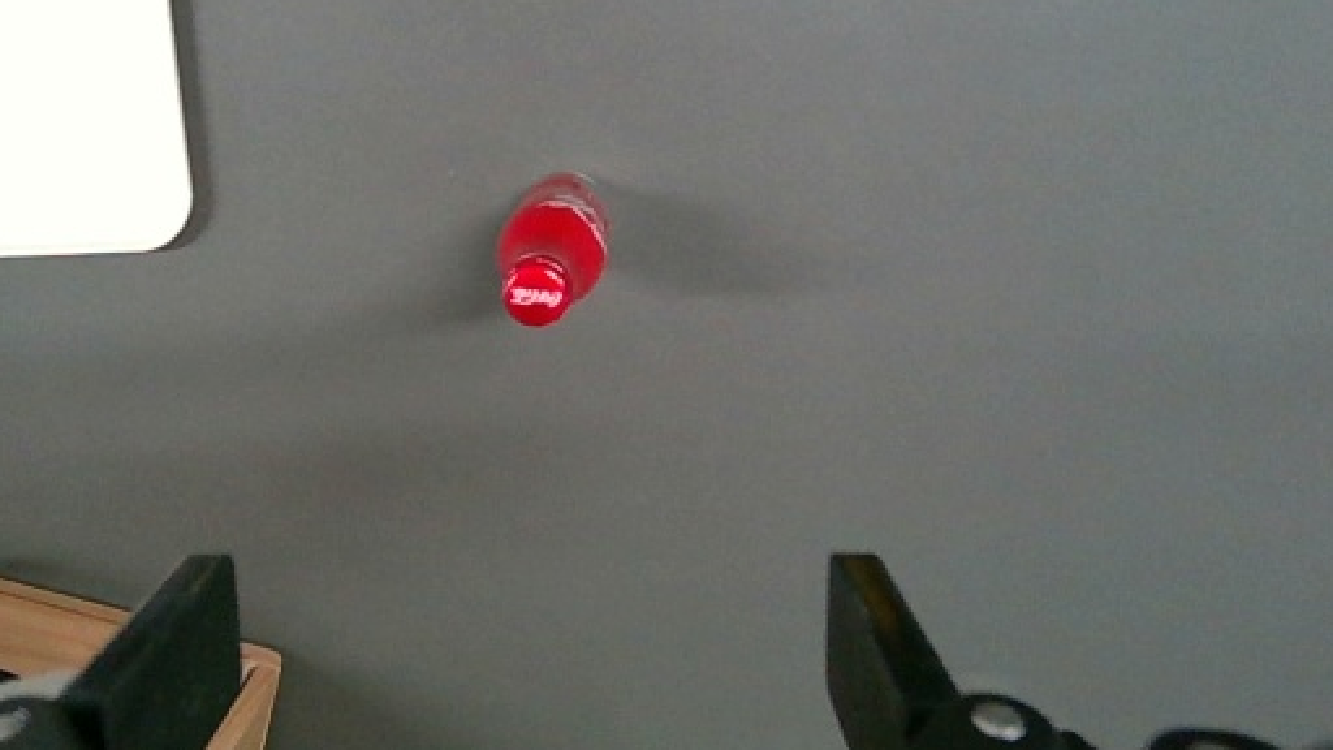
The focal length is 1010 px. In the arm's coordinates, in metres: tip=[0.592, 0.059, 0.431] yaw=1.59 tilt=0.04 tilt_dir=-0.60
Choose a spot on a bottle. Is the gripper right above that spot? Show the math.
Bottle: pixel (553, 246)
Going straight down, the gripper lands at: (585, 227)
Error right in the image ≈ -0.013 m
Error up in the image ≈ -0.002 m
Image right, in the arm's axes = (cos(yaw), sin(yaw)) = (cos(1.59), sin(1.59)) = (-0.019, 1.000)
Image up, in the arm's axes = (-sin(yaw), cos(yaw)) = (-1.000, -0.019)
Move = error right × image right + error up × image up = -0.013 × (-0.019, 1.000) + (-0.002) × (-1.000, -0.019) = (0.002, -0.013) m
Goal = tip + move = (0.592, 0.059) + (0.002, -0.013) = (0.594, 0.046) m
Length of the move = √(0.002² + (-0.013)²) = 0.013 m
Lined up (within 0.02 m)? 0.013 < 0.02, so yes
